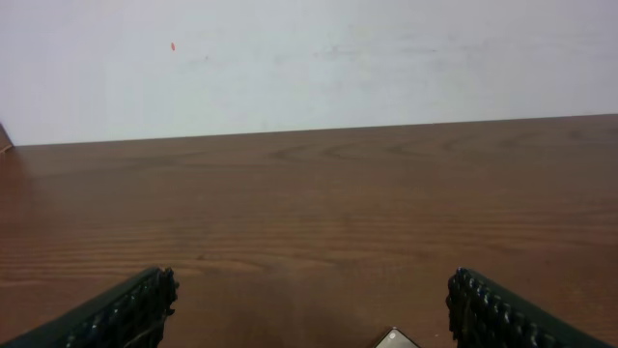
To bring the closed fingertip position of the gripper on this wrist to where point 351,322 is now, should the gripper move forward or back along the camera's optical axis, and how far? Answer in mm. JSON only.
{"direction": "forward", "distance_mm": 170}

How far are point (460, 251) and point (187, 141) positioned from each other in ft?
1.625

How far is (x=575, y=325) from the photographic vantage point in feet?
0.837

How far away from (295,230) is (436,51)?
41.9cm

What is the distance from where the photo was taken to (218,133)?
0.613 meters

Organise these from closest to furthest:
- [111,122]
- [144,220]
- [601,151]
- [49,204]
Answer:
[144,220]
[49,204]
[601,151]
[111,122]

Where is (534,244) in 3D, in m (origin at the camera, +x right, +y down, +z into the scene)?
(0.240, 0.075, 0.335)

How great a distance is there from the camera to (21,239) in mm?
370

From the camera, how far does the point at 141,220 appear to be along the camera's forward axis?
1.290 feet

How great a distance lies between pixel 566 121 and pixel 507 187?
0.328 metres

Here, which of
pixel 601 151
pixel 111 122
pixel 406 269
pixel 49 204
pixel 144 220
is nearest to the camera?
pixel 406 269

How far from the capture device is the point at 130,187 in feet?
1.517

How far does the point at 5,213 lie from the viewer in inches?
16.44

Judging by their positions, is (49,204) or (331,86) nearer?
(49,204)

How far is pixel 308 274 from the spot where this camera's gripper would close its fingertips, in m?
0.226

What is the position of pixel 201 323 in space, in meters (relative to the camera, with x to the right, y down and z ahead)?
(-0.095, 0.128, 0.269)

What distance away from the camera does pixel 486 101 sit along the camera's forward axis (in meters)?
0.613

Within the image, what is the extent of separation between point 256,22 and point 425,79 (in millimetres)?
319

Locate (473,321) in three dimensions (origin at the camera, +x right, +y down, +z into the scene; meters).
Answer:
(0.043, 0.039, 0.083)

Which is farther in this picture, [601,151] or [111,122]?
[111,122]

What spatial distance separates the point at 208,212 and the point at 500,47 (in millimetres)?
573

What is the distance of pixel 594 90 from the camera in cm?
61.7

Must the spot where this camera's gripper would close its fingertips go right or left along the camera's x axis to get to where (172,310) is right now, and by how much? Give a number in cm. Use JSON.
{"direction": "left", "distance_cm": 12.3}

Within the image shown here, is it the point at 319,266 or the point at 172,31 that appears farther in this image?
the point at 172,31

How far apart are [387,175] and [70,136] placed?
0.601 metres

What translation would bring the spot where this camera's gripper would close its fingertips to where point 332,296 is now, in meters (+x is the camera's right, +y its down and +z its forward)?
(0.020, 0.078, 0.192)

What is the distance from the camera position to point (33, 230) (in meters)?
0.384
